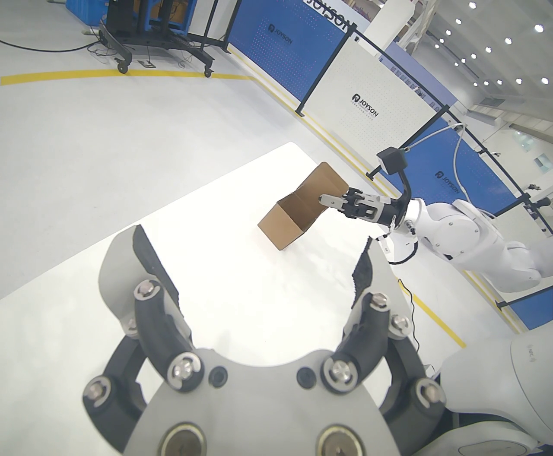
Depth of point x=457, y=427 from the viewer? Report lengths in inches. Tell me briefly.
Point x=457, y=427 appears at a camera distance of 17.3 inches.

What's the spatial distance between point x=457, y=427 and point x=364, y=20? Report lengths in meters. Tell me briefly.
From point x=457, y=427 to point x=364, y=20 it is 4.577 meters.

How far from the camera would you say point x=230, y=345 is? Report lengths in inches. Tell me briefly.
In this image, the depth of point x=230, y=345 is roughly 12.0 inches.

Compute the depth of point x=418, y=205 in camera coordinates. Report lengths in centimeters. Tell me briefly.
From where the picture was taken, point x=418, y=205 is about 37.7 centimeters away.

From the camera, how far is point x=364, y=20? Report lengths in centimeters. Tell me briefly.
The depth of point x=364, y=20 is 288.8 centimeters.

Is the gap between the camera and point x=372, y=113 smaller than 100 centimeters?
no

